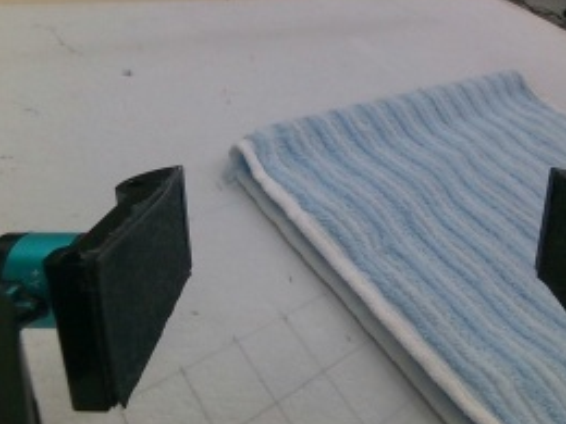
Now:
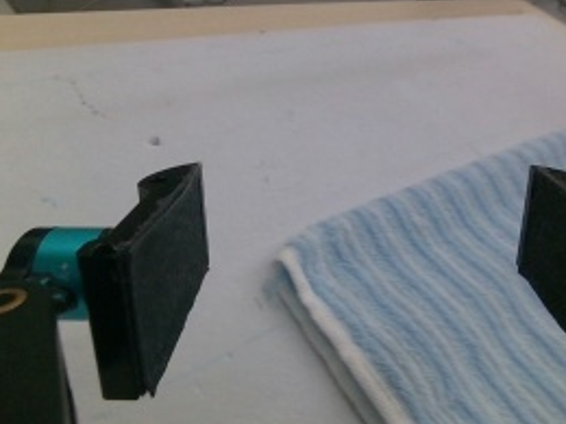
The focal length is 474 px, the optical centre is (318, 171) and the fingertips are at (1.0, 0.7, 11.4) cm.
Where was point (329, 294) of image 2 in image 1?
[281, 176]
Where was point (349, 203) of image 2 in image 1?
[300, 113]
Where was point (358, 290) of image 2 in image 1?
[306, 173]
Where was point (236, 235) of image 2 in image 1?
[198, 137]
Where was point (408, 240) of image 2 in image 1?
[352, 140]
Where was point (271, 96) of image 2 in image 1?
[234, 45]
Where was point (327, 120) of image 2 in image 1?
[284, 60]
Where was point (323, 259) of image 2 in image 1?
[275, 151]
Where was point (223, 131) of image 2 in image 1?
[189, 68]
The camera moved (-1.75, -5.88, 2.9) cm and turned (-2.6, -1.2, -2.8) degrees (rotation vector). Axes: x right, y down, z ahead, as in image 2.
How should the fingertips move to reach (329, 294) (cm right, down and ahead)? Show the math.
In image 1: (281, 176)
Lens distortion: small
Without the rotation = (281, 176) rotated by (2.6, 1.2, 2.8) degrees = (291, 153)
Disparity in y = 153 - 294 = -141 px
Pixels from centre = 153 - 171 = -18 px
Depth = (focal length * move down - pixels from centre * move ahead) / disparity = (474 * (-5.88) - (-18) * 2.9) / (-141) = (-2787.12 - (-52.2)) / (-141) = -2734.92 / (-141) = 19.4 cm
Right of the camera = (x - centre x) * depth / focal length = (329 - 318) * 19.4 / 474 = 0.5 cm
Down from the camera = (y - centre y) * depth / focal length = (294 - 171) * 19.4 / 474 = 5.0 cm
Offset = (right, down, depth) - fingertips = (0.5, 5.0, 19.4) - (1.0, 0.7, 11.4) = (-0.5, 4.3, 8.0) cm
Between the fingers? no
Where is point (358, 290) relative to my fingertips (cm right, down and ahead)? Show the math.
In image 1: (306, 173)
Lens distortion: small
Without the rotation = (306, 173) rotated by (2.6, 1.2, 2.8) degrees = (316, 151)
Disparity in y = 151 - 290 = -139 px
Pixels from centre = 151 - 171 = -20 px
Depth = (focal length * move down - pixels from centre * move ahead) / disparity = (474 * (-5.88) - (-20) * 2.9) / (-139) = (-2787.12 - (-58)) / (-139) = -2729.12 / (-139) = 19.6 cm
Right of the camera = (x - centre x) * depth / focal length = (358 - 318) * 19.6 / 474 = 1.7 cm
Down from the camera = (y - centre y) * depth / focal length = (290 - 171) * 19.6 / 474 = 4.9 cm
Offset = (right, down, depth) - fingertips = (1.7, 4.9, 19.6) - (1.0, 0.7, 11.4) = (0.7, 4.2, 8.2) cm
Between the fingers? no
